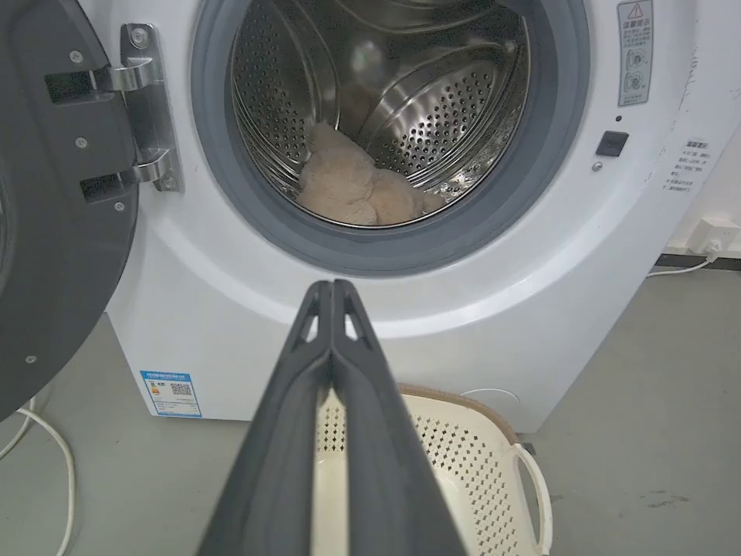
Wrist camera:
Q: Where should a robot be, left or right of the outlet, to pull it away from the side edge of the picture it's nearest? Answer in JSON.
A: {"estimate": "left"}
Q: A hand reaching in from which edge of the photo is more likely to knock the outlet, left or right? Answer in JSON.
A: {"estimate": "right"}
